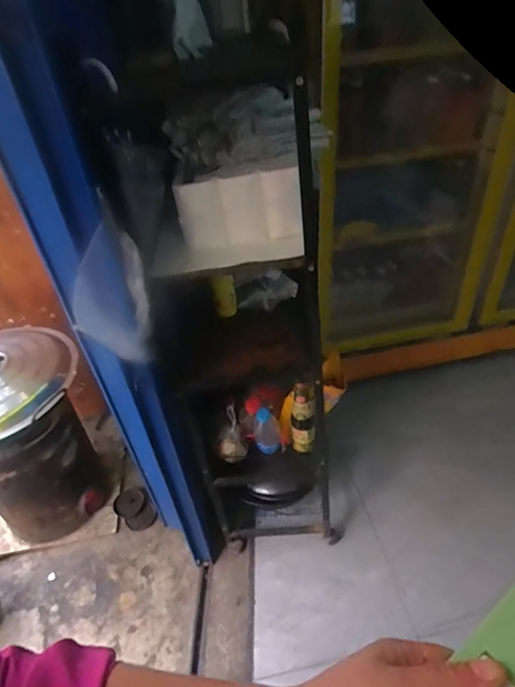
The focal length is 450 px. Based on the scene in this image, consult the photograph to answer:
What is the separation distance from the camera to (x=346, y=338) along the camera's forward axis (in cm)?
167.7

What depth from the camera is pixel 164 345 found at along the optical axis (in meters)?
1.08

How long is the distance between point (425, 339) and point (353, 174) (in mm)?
685

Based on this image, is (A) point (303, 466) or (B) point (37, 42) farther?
(A) point (303, 466)

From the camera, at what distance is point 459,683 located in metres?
0.26

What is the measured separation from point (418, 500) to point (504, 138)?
3.703 feet

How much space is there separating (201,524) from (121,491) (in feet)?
1.55

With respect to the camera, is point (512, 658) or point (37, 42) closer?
point (512, 658)

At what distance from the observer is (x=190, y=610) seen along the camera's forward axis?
129.6 cm

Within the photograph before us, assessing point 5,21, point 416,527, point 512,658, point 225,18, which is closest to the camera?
point 512,658

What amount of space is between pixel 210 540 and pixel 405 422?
759 mm

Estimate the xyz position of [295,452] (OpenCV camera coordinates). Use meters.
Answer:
(0.100, 0.287, 1.185)

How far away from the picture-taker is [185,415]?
3.433 ft

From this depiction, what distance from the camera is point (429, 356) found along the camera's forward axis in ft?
5.59

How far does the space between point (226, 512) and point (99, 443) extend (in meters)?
0.74

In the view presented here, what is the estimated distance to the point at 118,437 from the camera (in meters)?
1.78

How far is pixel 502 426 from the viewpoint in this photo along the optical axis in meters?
1.52

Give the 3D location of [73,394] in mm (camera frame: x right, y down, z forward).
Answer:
(-774, 213, 1888)

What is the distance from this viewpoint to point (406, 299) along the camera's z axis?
1.89 metres

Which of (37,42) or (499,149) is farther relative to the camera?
(499,149)

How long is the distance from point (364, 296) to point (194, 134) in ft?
3.57

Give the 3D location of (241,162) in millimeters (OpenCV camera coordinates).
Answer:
(-29, -332, 828)

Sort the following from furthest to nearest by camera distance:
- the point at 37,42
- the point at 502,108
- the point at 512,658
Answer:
the point at 502,108, the point at 37,42, the point at 512,658
